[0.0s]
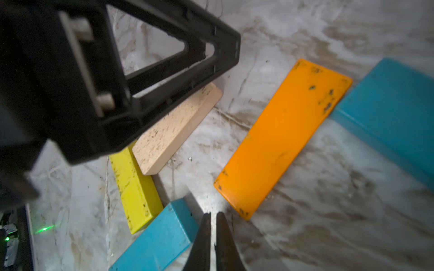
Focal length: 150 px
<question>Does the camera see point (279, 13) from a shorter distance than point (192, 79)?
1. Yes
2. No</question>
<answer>2.</answer>
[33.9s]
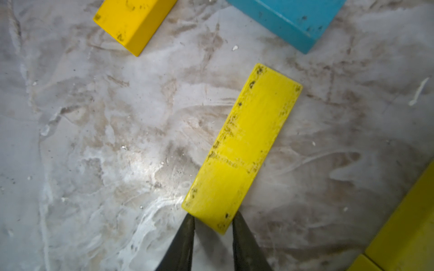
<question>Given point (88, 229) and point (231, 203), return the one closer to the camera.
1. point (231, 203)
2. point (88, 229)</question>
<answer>1.</answer>
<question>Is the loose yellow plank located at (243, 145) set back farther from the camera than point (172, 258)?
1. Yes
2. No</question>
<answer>1.</answer>
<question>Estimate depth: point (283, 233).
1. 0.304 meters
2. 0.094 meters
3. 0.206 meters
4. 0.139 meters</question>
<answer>2.</answer>
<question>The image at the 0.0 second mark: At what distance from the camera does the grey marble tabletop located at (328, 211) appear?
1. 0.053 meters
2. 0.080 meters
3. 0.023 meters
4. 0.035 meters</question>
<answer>2.</answer>
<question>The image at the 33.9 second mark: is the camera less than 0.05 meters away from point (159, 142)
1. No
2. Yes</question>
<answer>1.</answer>
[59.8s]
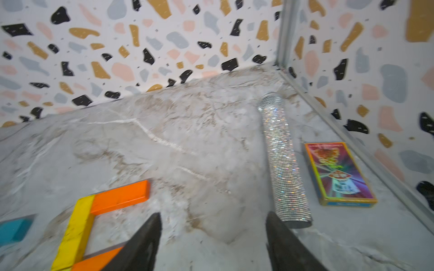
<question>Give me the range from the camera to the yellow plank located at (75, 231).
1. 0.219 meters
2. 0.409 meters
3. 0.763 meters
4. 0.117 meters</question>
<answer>1.</answer>
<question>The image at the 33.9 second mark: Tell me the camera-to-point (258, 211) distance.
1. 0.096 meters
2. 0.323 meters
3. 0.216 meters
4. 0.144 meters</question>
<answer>1.</answer>
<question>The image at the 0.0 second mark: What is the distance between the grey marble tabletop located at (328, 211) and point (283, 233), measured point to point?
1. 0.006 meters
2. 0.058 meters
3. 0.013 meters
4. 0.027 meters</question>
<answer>4.</answer>
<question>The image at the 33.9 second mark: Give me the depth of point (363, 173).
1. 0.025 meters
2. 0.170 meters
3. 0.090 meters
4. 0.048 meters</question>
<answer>3.</answer>
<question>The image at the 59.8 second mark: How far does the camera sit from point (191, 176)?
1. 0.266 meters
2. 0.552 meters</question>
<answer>1.</answer>
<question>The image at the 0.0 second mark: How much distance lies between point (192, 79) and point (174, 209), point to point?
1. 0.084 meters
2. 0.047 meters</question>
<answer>1.</answer>
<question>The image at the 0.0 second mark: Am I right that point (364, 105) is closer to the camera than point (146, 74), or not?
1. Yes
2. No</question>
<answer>1.</answer>
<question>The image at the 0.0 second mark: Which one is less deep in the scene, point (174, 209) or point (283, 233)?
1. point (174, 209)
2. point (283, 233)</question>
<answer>2.</answer>
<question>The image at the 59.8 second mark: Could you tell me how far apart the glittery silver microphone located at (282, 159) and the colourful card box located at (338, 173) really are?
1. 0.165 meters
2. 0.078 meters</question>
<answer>2.</answer>
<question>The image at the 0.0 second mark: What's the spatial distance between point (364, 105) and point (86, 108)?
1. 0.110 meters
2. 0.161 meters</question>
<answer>1.</answer>
